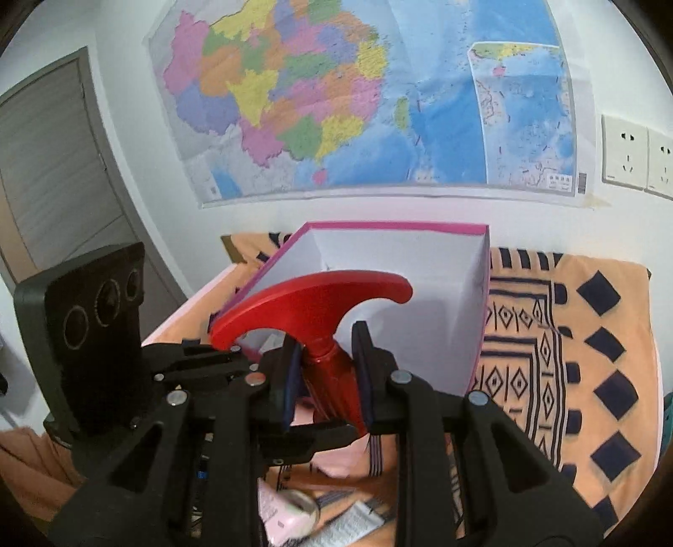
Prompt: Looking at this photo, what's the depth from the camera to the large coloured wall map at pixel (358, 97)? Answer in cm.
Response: 30.8 cm

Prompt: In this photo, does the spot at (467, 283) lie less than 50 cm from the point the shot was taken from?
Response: Yes

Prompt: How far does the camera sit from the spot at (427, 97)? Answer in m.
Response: 0.258 m

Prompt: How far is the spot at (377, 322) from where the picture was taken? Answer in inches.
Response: 13.8 in

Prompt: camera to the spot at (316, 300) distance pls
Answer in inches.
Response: 3.6 in

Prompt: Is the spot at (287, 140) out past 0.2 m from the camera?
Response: Yes

